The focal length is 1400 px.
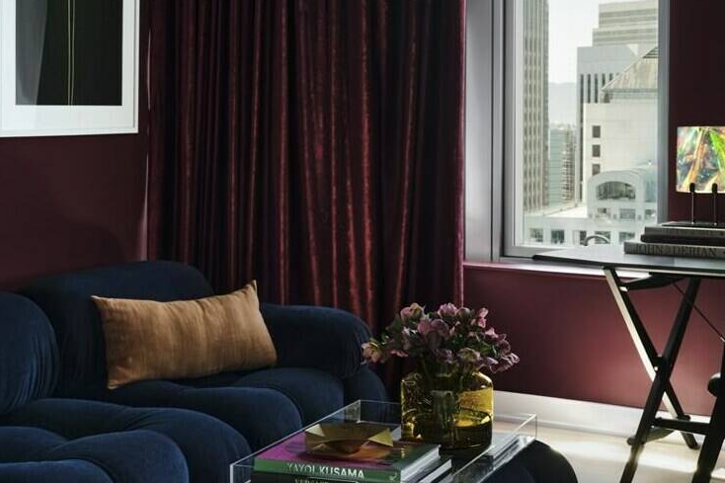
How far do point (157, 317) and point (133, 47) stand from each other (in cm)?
139

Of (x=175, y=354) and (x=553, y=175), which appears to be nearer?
(x=175, y=354)

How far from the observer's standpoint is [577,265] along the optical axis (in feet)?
16.7

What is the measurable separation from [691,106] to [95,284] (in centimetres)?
214

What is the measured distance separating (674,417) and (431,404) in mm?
1862

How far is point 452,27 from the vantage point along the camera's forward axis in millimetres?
5136

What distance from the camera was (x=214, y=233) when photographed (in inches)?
216

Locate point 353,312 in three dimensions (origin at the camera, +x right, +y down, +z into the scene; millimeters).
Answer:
(-36, 270, 5326)

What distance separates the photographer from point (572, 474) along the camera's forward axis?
3.52 meters

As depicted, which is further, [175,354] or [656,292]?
[656,292]

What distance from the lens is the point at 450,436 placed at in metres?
3.33

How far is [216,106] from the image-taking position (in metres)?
5.43

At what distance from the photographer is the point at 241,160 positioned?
543 centimetres

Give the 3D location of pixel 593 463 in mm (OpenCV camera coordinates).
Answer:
(781, 753, 4765)

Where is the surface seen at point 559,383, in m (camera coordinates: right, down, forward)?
(0.74, 0.53, 5.27)

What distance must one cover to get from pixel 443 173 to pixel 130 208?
1.21 meters

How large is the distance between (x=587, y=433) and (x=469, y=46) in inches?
59.7

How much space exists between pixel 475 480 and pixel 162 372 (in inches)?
55.0

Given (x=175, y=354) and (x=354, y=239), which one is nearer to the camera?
(x=175, y=354)

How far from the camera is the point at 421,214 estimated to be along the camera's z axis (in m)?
5.27

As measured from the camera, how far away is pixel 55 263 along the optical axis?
4.87 meters
